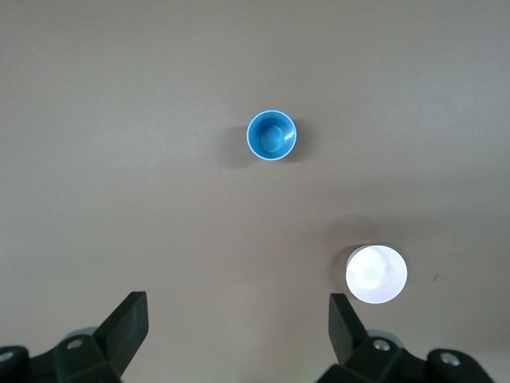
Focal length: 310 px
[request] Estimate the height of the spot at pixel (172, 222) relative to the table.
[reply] 0.0 cm
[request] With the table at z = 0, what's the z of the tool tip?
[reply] 47.0 cm
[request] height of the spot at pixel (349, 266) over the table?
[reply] 2.0 cm
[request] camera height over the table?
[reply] 62.5 cm
